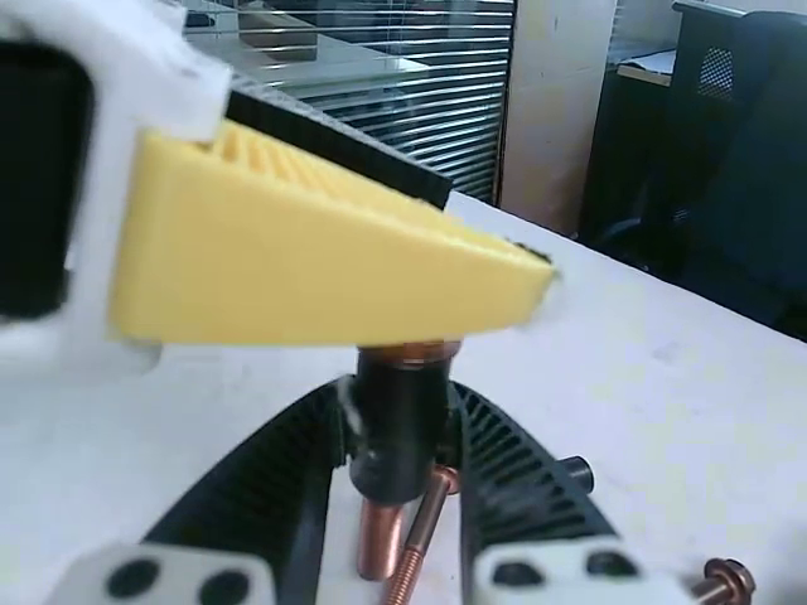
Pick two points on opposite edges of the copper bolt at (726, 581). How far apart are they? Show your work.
True size ≈ 2.1 cm
Edges: (701, 581), (754, 581)
Size in pixels = 754 − 701 = 53 px
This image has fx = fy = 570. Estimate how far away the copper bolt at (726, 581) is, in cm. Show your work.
Distance from the camera = focal length × true size ÷ size in pixels = 570 × 2.1 ÷ 53 = 22.6 cm
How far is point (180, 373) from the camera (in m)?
0.30
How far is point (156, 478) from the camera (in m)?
0.24
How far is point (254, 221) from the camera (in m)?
0.07
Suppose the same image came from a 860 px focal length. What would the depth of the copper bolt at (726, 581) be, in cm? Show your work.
Distance from the camera = focal length × true size ÷ size in pixels = 860 × 2.1 ÷ 53 = 34.1 cm
